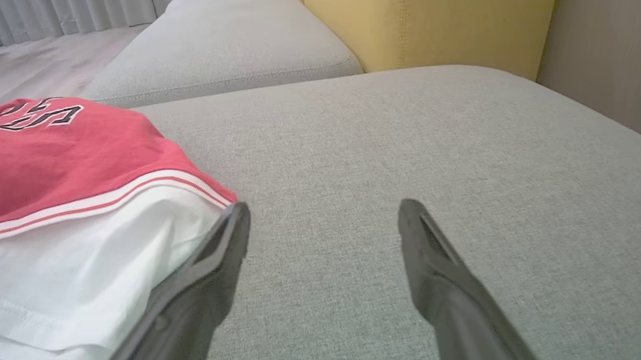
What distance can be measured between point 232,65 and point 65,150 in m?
0.484

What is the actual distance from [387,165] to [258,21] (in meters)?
0.783

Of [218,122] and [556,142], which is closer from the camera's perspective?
[556,142]

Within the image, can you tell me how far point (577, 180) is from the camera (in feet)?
0.892

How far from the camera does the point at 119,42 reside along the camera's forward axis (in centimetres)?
280.7

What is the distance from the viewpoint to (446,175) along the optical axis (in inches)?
11.15

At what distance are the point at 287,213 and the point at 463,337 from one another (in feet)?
0.638

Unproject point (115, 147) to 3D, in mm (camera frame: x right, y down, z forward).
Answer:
(-145, -23, 260)

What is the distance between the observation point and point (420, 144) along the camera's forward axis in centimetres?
32.2

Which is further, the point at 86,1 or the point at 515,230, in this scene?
the point at 86,1

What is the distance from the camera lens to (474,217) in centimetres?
24.6

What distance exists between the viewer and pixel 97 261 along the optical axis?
207mm

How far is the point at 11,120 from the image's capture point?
0.923 feet

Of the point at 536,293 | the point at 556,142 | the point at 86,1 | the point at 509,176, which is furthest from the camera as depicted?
the point at 86,1

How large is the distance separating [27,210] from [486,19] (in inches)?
26.92

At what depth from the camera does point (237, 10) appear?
109.3 centimetres

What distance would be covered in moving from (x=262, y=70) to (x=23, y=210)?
0.529m

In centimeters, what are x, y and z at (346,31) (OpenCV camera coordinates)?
(6.1, -35.6, 88.2)

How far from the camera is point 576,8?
616mm

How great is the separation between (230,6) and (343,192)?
1.118 meters

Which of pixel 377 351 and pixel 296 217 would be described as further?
pixel 296 217

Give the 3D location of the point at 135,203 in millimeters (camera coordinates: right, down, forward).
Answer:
(-113, 14, 225)

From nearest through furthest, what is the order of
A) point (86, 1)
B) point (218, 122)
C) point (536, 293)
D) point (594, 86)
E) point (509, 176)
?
point (536, 293) < point (509, 176) < point (218, 122) < point (594, 86) < point (86, 1)
